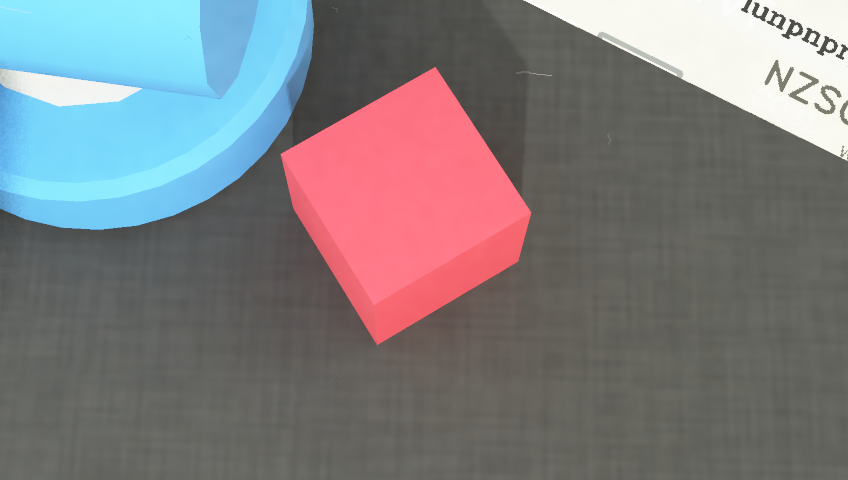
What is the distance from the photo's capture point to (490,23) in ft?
1.53

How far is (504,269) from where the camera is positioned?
1.460ft

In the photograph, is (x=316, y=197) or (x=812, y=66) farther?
(x=812, y=66)

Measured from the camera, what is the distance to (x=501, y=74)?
0.46 meters

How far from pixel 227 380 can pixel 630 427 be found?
116mm

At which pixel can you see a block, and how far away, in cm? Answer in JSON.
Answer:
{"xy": [406, 204], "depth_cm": 40.0}

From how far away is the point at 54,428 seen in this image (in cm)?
43.0

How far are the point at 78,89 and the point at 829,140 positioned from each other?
0.22 metres

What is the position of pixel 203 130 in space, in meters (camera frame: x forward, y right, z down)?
(0.419, -0.061, -0.030)

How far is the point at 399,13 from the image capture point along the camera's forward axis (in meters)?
0.47

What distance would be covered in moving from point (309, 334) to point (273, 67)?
0.08 metres

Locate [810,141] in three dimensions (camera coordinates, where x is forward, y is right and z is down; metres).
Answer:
(0.457, 0.116, -0.030)

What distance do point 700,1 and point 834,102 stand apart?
0.05 meters

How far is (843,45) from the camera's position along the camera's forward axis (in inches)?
18.35

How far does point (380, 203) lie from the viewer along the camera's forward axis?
400 millimetres

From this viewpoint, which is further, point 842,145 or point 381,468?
point 842,145

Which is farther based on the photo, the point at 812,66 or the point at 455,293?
the point at 812,66

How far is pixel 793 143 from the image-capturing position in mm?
457
